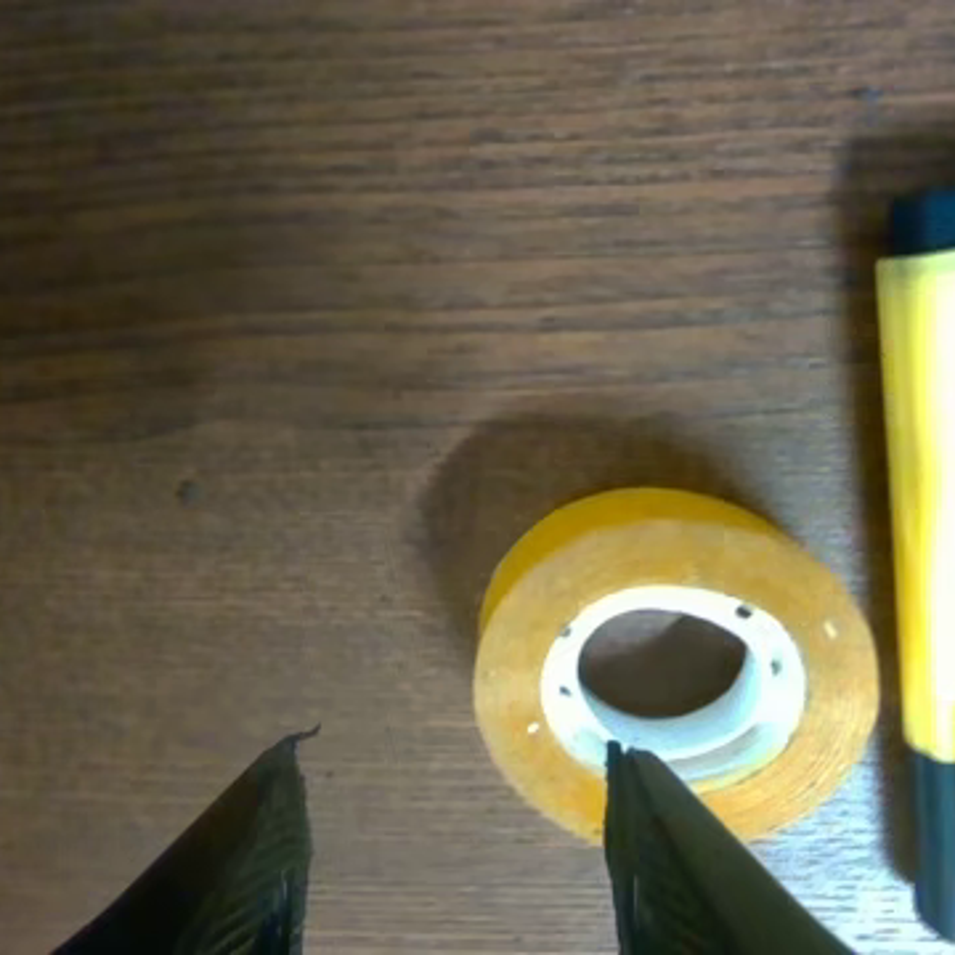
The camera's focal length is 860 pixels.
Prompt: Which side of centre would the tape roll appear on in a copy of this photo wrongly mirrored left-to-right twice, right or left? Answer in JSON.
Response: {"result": "right"}

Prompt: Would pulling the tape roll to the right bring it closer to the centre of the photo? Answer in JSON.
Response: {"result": "no"}

